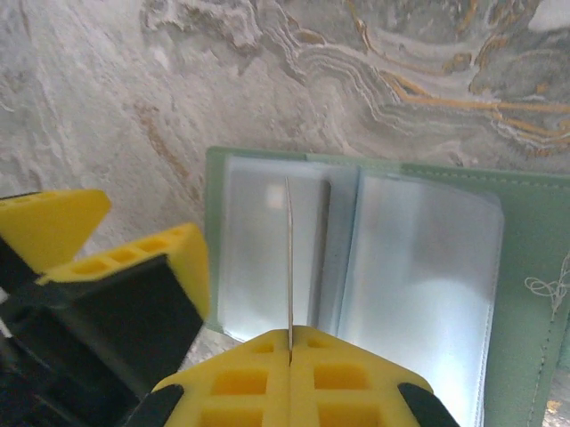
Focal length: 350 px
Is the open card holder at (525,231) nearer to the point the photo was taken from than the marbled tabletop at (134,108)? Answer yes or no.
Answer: yes
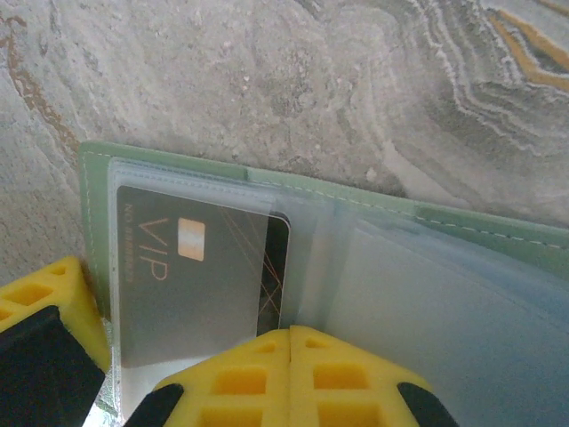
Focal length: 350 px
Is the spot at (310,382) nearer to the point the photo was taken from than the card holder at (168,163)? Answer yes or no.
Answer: yes
